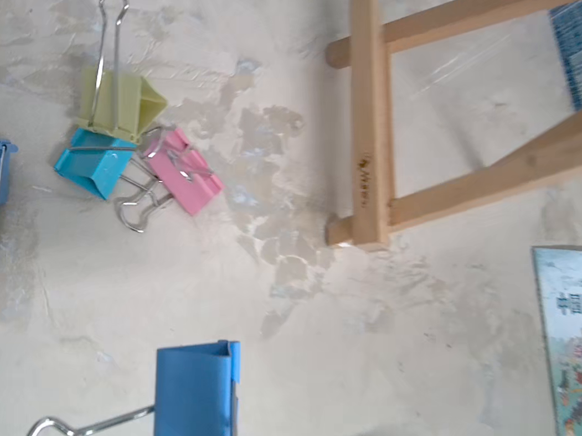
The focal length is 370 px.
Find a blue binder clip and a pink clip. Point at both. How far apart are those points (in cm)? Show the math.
Blue binder clip: pixel (189, 373), depth ≈ 10.6 cm
Pink clip: pixel (174, 159), depth ≈ 24.0 cm
Offset across the image ≈ 9.2 cm
Depth offset = 24.0 - 10.6 = 13.4 cm
Distance = √(offset across the image² + depth offset²) = √(9.2² + 13.4²) = 16.3 cm
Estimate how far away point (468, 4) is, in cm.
26.3
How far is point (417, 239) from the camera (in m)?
0.338
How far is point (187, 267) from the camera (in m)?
0.241
